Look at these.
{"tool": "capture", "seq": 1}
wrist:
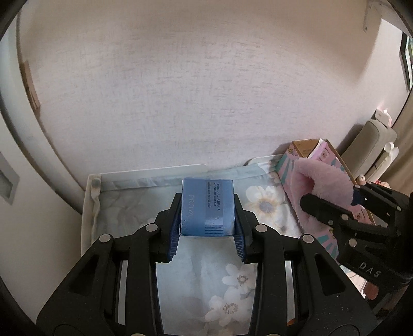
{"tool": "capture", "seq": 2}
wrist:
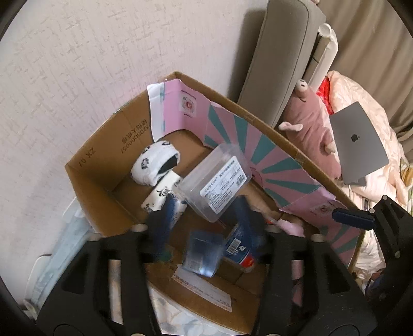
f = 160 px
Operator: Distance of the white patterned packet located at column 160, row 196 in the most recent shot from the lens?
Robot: About 178 mm
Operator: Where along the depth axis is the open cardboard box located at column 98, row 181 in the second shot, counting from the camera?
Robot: About 159 mm
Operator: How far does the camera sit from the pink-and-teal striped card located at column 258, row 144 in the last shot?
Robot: About 158 mm
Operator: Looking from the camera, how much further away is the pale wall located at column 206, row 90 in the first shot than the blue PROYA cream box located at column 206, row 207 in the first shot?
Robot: About 117 mm
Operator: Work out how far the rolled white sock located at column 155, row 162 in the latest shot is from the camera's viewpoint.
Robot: About 186 mm
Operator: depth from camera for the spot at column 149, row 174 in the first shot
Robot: About 334 mm
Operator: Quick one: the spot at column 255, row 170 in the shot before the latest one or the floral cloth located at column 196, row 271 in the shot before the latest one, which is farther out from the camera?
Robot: The spot at column 255, row 170 in the shot before the latest one
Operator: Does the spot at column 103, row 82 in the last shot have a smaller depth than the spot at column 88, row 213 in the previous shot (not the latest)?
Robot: Yes
